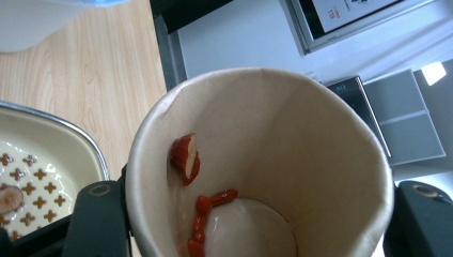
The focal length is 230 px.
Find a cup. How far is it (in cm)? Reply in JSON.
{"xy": [299, 140], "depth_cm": 10.5}
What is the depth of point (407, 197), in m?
0.062
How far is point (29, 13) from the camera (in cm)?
20.0
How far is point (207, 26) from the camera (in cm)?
165.8
